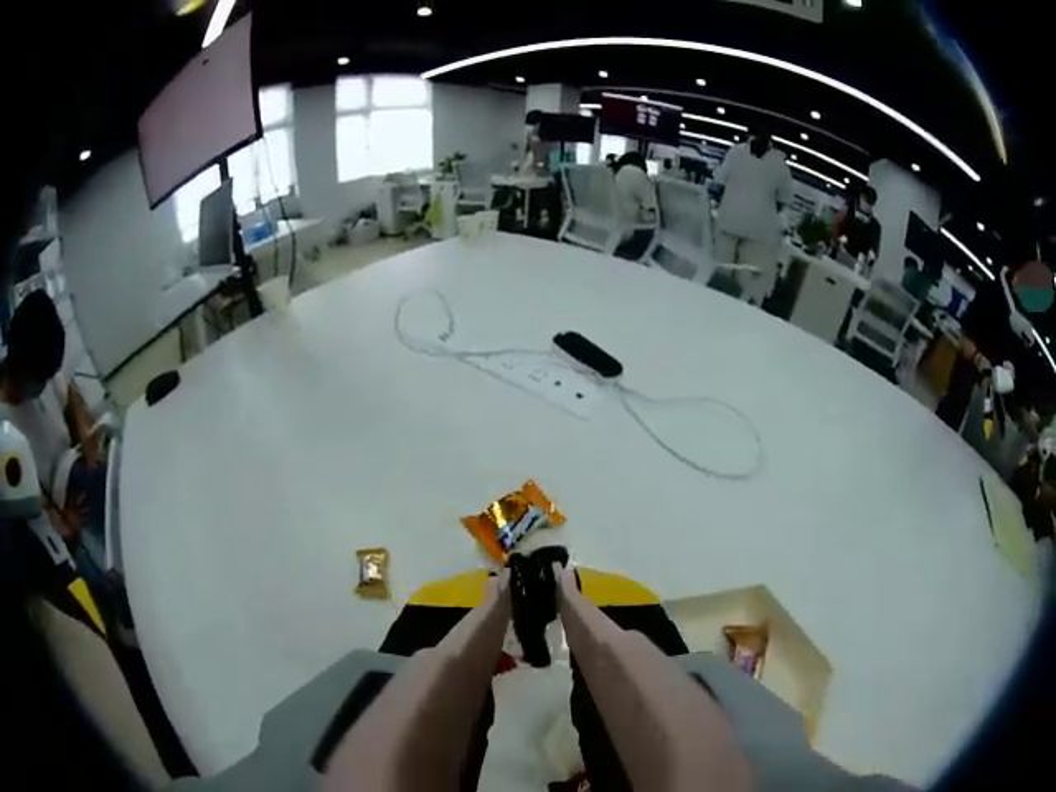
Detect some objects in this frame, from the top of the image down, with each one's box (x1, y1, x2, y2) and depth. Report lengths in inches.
- large monitor: [538, 112, 596, 142]; 111.7 in
- white office chair: [454, 160, 495, 210]; 122.0 in
- white office chair: [558, 165, 622, 254]; 72.4 in
- white office chair: [642, 177, 754, 285]; 57.4 in
- white power strip: [467, 353, 602, 419]; 17.1 in
- orange candy wrapper: [462, 480, 566, 566]; 5.5 in
- brown wrapped candy: [356, 548, 389, 599]; 9.1 in
- brown wrapped candy: [723, 624, 769, 680]; 7.0 in

